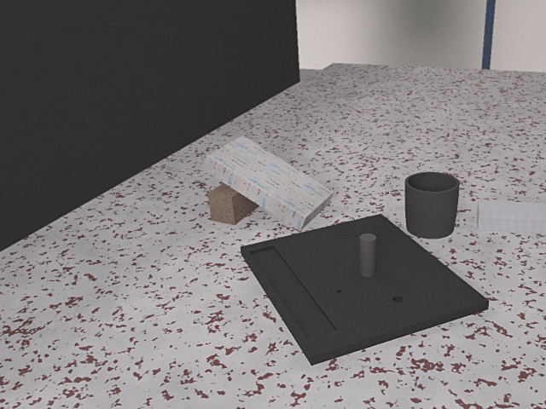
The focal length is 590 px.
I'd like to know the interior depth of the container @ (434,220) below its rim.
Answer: 5.6 cm
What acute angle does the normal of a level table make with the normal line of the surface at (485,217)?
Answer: 88°
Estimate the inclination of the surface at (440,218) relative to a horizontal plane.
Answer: 87°
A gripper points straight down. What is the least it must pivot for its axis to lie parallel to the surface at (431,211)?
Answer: 2°
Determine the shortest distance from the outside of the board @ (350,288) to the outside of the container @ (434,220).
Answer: 1.3 cm
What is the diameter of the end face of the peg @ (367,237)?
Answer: 1.6 cm
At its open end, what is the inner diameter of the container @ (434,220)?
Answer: 5.4 cm
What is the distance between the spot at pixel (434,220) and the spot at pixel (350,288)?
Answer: 14.7 cm
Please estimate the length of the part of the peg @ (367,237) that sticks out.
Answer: 4.0 cm
